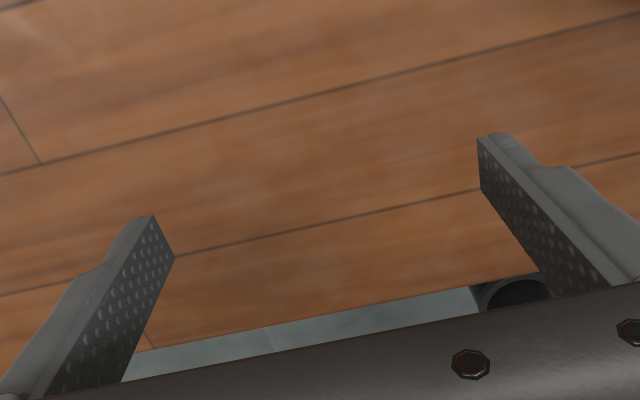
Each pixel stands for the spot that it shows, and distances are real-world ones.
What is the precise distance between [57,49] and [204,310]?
0.28 metres

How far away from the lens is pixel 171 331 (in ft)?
1.59

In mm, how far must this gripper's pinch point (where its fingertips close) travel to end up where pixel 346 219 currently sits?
268

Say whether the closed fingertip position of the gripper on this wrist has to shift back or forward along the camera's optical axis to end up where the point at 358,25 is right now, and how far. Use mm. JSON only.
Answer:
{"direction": "forward", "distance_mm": 183}

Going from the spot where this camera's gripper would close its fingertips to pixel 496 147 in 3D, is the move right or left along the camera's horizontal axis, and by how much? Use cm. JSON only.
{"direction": "right", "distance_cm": 5.4}

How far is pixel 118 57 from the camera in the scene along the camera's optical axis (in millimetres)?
343

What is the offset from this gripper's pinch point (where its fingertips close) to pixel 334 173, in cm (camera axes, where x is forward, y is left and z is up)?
(24.3, -1.4, 2.4)

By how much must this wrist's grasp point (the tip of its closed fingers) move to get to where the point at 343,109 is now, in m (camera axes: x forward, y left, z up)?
(0.214, -0.021, 0.076)

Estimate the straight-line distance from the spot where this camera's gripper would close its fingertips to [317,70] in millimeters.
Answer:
224

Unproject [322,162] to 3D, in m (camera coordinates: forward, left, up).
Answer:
(0.390, -0.002, 0.033)

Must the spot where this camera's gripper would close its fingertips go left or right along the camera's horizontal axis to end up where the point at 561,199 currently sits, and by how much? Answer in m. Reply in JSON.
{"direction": "right", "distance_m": 0.057}

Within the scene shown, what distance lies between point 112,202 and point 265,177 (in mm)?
143

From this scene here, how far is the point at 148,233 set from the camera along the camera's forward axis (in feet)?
0.48

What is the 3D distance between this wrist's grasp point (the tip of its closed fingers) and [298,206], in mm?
259

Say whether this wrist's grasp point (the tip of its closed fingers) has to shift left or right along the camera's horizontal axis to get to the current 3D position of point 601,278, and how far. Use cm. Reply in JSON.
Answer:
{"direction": "right", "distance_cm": 5.3}

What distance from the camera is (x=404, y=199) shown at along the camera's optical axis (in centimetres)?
41.0

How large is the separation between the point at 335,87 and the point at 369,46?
0.04 meters

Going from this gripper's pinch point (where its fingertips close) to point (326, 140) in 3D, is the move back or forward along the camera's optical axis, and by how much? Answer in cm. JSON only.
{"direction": "forward", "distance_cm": 22.7}

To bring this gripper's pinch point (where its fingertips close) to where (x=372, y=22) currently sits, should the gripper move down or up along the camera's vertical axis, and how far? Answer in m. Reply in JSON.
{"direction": "up", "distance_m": 0.135}

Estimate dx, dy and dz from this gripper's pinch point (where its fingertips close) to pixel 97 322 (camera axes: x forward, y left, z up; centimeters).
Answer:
(-4.1, 5.5, -3.0)
